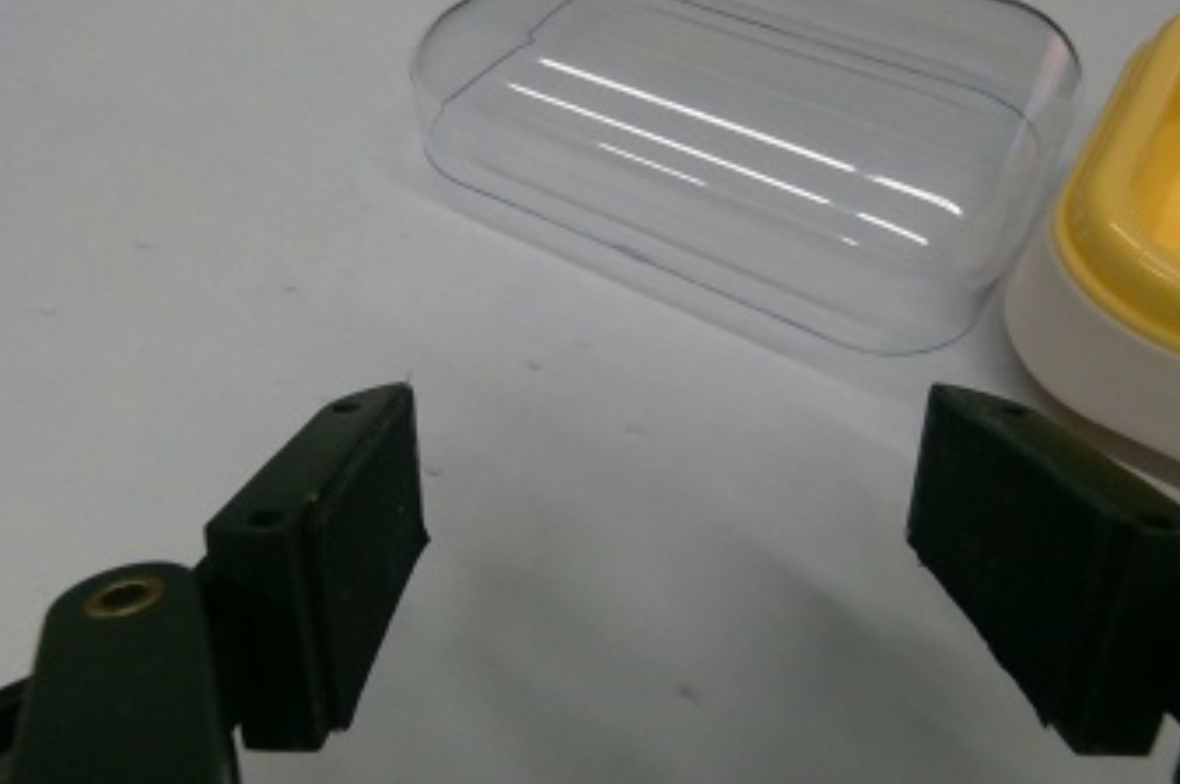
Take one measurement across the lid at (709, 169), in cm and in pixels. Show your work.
True span ≈ 13.7 cm
Opposite edges: (439, 169), (1045, 169)
Span in pixels = 1045 - 439 = 606 px
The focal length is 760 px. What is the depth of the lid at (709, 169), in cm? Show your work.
Depth = focal length · true span / span in pixels = 760 · 13.7 / 606 = 17.2 cm
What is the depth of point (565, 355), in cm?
14.1
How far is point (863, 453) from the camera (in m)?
0.129
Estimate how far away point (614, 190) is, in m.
0.167
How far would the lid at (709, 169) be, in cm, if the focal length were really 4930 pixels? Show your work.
Depth = focal length · true span / span in pixels = 4930 · 13.7 / 606 = 111.5 cm
